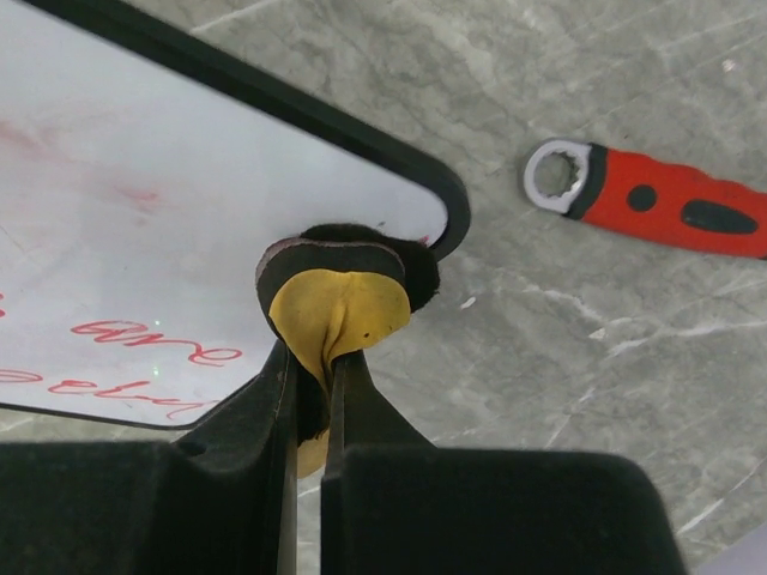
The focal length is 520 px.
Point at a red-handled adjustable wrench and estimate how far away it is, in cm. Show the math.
Position in the image: (648, 198)
Opposite edges: (676, 246), (695, 170)
Size in pixels = sqrt((695 - 676)^2 + (246 - 170)^2) = 78 px
Physical size: about 3.5 cm
Distance from the camera = focal length * physical size / size in pixels = 520 * 3.5 / 78 = 23.3 cm
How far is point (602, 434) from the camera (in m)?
0.292
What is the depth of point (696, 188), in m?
0.229
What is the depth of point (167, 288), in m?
0.152
